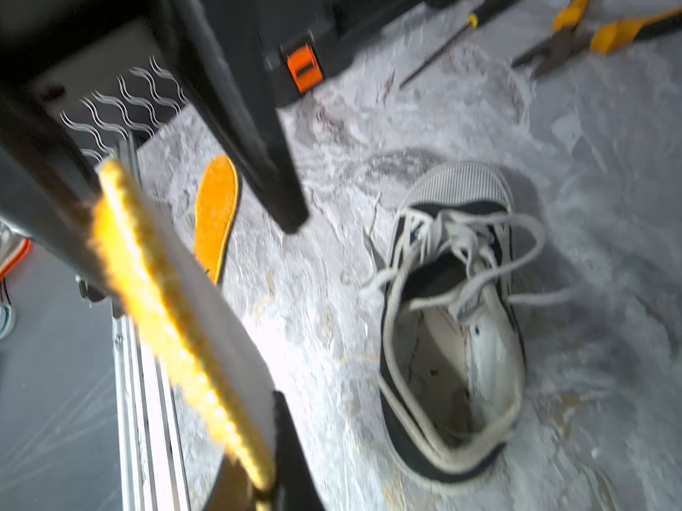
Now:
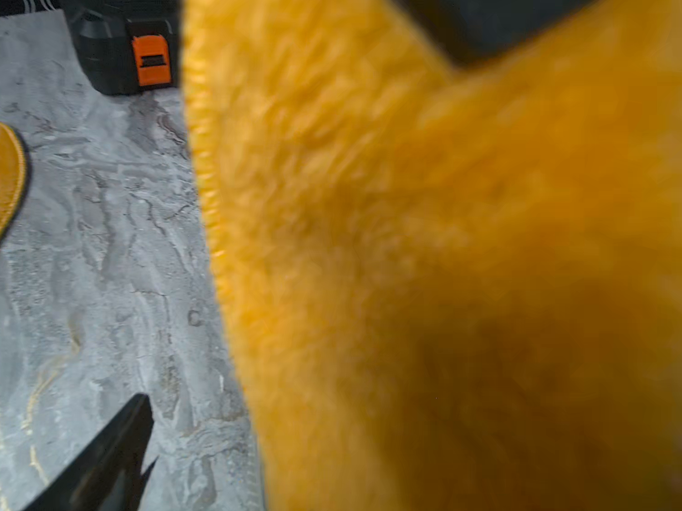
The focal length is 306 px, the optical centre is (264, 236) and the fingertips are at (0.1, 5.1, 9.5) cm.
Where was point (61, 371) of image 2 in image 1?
[264, 309]
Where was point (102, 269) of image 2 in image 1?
[282, 243]
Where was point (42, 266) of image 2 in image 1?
[251, 244]
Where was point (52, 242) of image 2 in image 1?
[255, 228]
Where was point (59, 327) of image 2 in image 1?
[261, 282]
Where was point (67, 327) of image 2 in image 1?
[265, 282]
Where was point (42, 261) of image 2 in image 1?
[250, 241]
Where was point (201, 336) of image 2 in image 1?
[350, 292]
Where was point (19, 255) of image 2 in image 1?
[239, 238]
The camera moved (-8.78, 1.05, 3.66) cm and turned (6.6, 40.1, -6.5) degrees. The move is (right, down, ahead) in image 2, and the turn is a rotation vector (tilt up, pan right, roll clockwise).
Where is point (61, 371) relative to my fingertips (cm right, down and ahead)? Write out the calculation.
Match in image 1: (264, 309)
Lens distortion: small
With the camera's turn undone = (264, 309) rotated by (-6.6, -40.1, 6.5) degrees = (-16, 364)
Disparity in x = -16 - 61 = -77 px
Pixels from centre = -16 - 264 = -280 px
Depth = (focal length * move right - pixels from centre * move ahead) / disparity = (306 * (-8.78) - (-280) * 3.66) / (-77) = (-2686.68 - (-1024.8)) / (-77) = -1661.88 / (-77) = 21.6 cm
Right of the camera: about -14.3 cm
Down from the camera: about 8.9 cm
Offset = (right, down, depth) - fingertips = (-14.3, 8.9, 21.6) - (0.1, 5.1, 9.5) = (-14.4, 3.8, 12.1) cm
If I closed now, would that point be between the fingertips? no
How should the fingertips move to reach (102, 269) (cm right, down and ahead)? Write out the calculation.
Match in image 1: (282, 243)
Lens distortion: small
With the camera's turn undone = (282, 243) rotated by (-6.6, -40.1, 6.5) degrees = (31, 274)
Disparity in x = 31 - 102 = -71 px
Pixels from centre = 31 - 264 = -233 px
Depth = (focal length * move right - pixels from centre * move ahead) / disparity = (306 * (-8.78) - (-233) * 3.66) / (-71) = (-2686.68 - (-852.78)) / (-71) = -1833.9 / (-71) = 25.8 cm
Right of the camera: about -13.6 cm
Down from the camera: about 2.6 cm
Offset = (right, down, depth) - fingertips = (-13.6, 2.6, 25.8) - (0.1, 5.1, 9.5) = (-13.7, -2.5, 16.3) cm
If I closed now, would that point be between the fingertips? no
